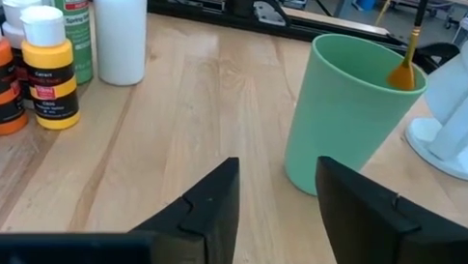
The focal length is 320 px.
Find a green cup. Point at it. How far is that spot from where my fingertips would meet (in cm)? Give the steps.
Where the fingertips would meet: pixel (277, 170), depth: about 10.9 cm
Green cup: pixel (351, 110), depth: about 21.1 cm
Ahead = object depth - fingertip depth = 21.1 - 10.9 = 10.2 cm
Right of the fingertips: about 6.0 cm
Down from the fingertips: about -2.2 cm
Straight-line distance = sqrt(ahead^2 + right^2 + down^2) = sqrt(10.2^2 + 6.0^2 + (-2.2)^2) = 12.0 cm
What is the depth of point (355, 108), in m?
0.21
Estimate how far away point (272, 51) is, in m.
0.51
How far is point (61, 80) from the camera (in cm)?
24.9
